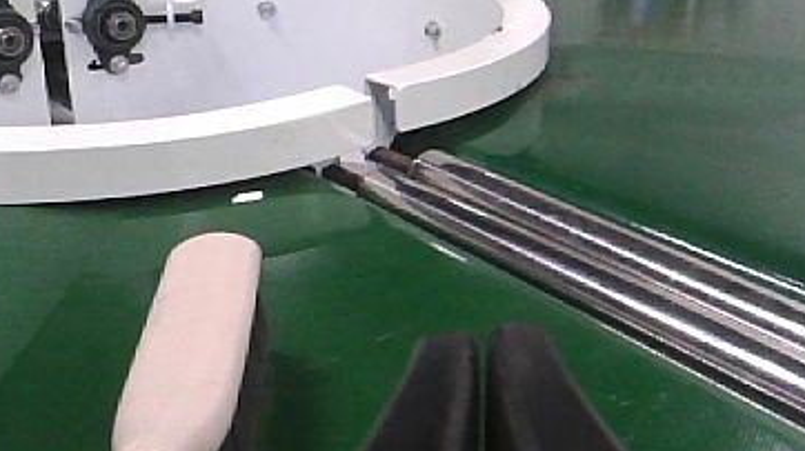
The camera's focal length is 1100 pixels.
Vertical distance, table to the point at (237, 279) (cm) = 5.4
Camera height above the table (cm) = 25.3
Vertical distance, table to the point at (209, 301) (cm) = 5.6
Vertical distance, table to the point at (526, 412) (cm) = 19.6
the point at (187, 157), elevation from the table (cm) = 2.5
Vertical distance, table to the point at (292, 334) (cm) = 0.0
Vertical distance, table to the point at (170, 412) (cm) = 5.8
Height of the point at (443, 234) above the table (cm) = 0.0
